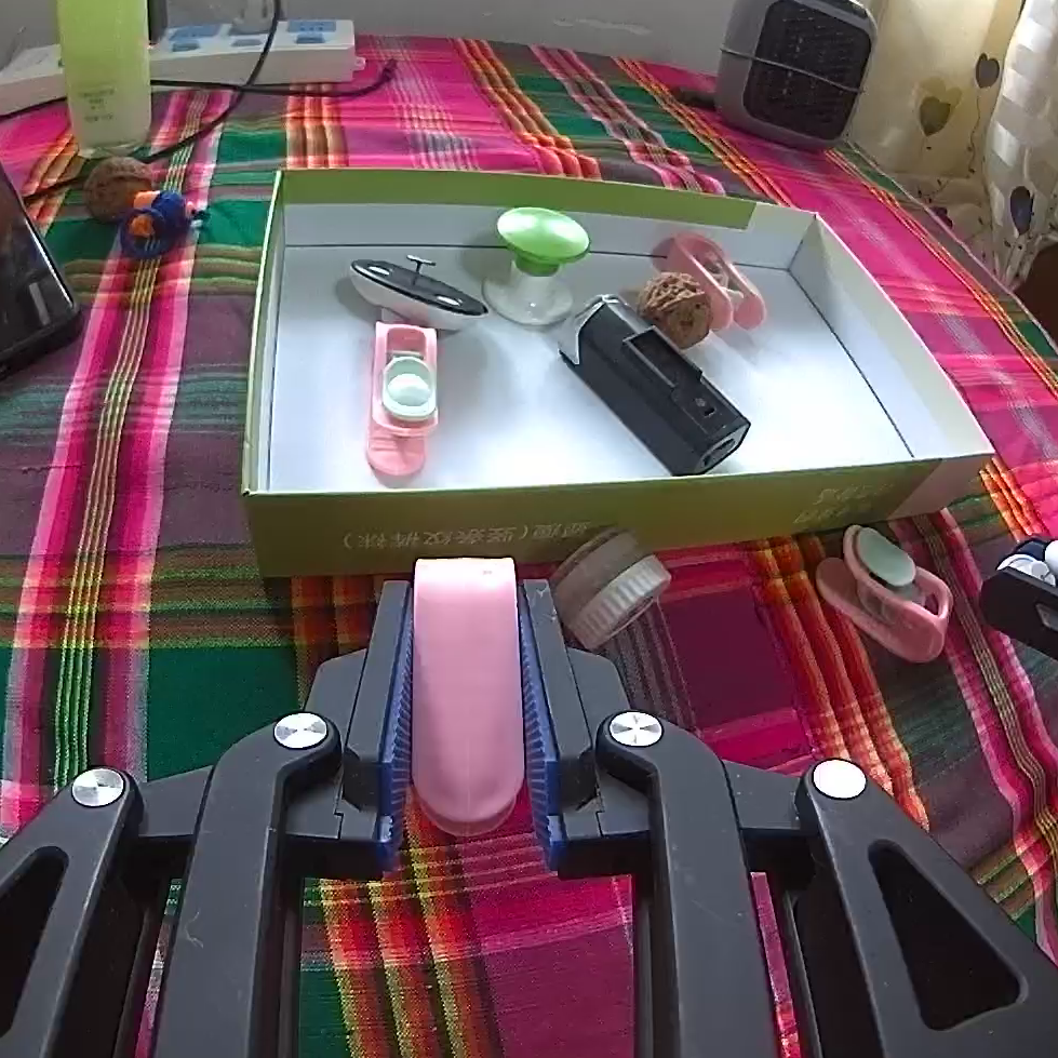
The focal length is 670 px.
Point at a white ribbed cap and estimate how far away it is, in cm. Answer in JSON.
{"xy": [613, 581], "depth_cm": 14.5}
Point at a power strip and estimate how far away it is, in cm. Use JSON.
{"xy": [235, 50], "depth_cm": 35.1}
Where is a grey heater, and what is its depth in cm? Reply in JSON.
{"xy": [792, 53], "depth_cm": 37.8}
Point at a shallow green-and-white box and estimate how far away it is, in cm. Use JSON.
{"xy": [572, 508], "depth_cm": 15.3}
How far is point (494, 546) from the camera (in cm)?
16.0
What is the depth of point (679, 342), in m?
0.226
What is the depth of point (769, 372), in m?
0.240
